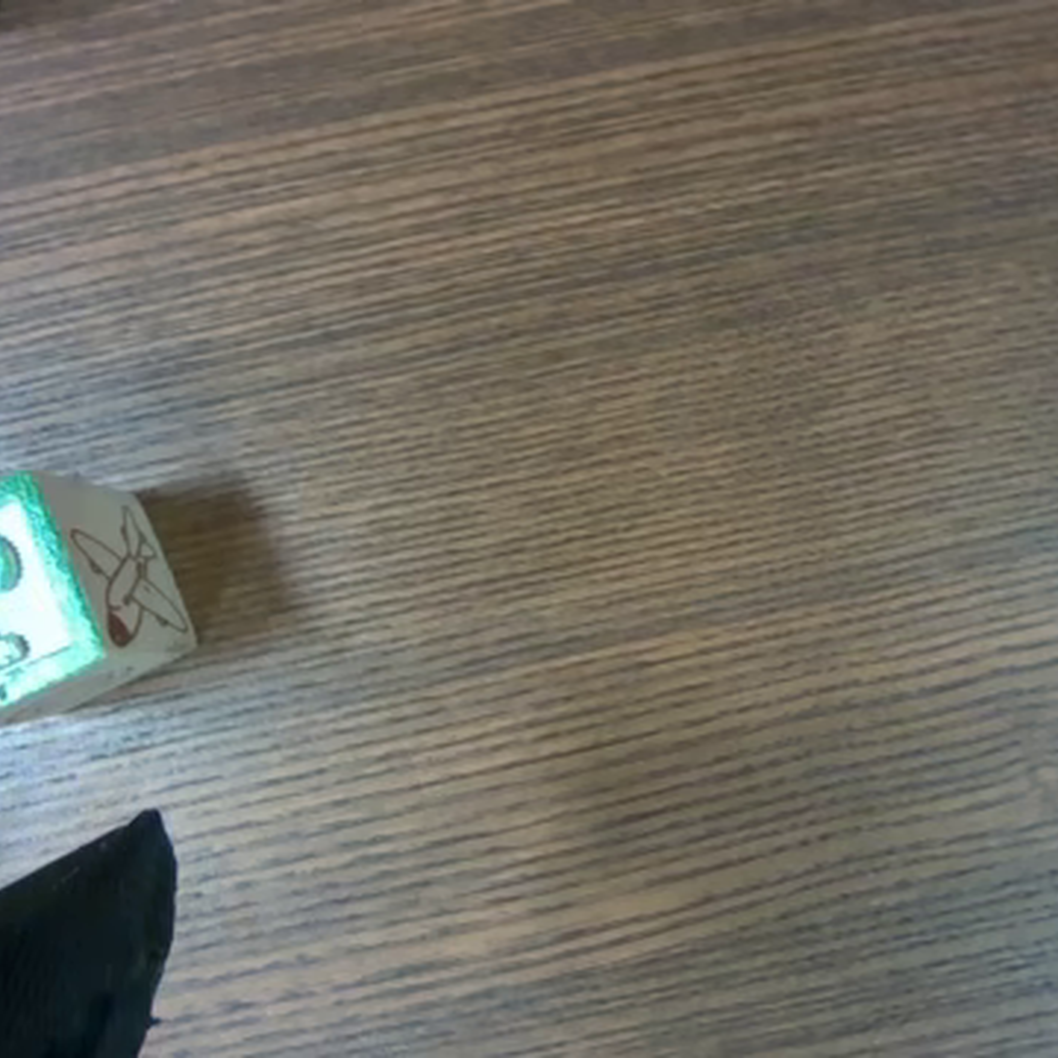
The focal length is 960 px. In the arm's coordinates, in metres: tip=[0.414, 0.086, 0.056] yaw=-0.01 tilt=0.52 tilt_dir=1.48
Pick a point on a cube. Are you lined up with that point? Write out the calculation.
Cube: at (19, 603)
Where the gripper would land: (618, 767)
Offset right in the image ≈ -0.084 m
Offset up in the image ≈ 0.026 m
Image right, in the arm's axes = (cos(yaw), sin(yaw)) = (cos(-0.01), sin(-0.01)) = (1.000, -0.010)
Image up, in the arm's axes = (-sin(yaw), cos(yaw)) = (0.010, 1.000)
Move = offset right × image right + offset up × image up = -0.084 × (1.000, -0.010) + 0.026 × (0.010, 1.000) = (-0.084, 0.027) m
Goal = tip + move = (0.414, 0.086) + (-0.084, 0.027) = (0.330, 0.113) m
Distance to move = √((-0.084)² + 0.027²) = 0.088 m
Lined up (within 0.02 m)? 0.088 ≥ 0.02, so no
